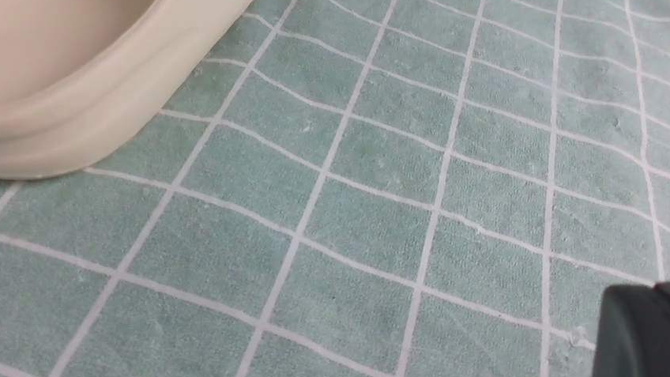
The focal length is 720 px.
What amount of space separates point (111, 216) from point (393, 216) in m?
0.103

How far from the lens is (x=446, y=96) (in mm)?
342

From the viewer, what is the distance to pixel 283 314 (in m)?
0.234

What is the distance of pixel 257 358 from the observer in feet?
0.726

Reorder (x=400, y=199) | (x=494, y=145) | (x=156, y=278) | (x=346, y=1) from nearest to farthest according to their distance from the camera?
(x=156, y=278), (x=400, y=199), (x=494, y=145), (x=346, y=1)

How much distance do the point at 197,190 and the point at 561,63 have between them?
227 millimetres

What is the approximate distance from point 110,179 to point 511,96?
0.200m

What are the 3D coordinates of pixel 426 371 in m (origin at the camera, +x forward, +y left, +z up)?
(0.233, -0.030, -0.059)

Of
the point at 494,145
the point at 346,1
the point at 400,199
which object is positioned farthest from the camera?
the point at 346,1

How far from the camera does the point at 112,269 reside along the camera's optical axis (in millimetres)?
232

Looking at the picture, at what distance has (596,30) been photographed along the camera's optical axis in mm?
425

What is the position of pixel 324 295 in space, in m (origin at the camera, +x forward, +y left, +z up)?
(0.243, 0.004, -0.036)

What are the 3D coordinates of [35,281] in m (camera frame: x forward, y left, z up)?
(0.223, 0.091, -0.028)

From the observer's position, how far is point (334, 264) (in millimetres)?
254

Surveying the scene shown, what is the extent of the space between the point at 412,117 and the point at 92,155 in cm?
14.0

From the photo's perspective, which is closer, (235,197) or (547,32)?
(235,197)

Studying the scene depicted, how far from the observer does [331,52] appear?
1.123ft

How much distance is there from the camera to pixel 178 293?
0.230 m

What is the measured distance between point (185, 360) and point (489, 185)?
15.2 centimetres

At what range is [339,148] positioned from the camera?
29.7 centimetres

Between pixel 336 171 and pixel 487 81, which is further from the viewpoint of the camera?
pixel 487 81

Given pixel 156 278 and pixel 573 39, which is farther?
pixel 573 39

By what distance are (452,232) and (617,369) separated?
190 mm
